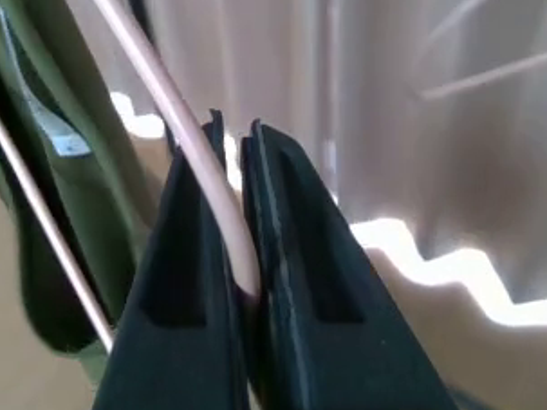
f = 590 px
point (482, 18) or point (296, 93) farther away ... point (296, 93)
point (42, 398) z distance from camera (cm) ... 110.7
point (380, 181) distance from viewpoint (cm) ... 113.2
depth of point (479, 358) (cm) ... 110.5
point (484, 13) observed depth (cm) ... 76.6
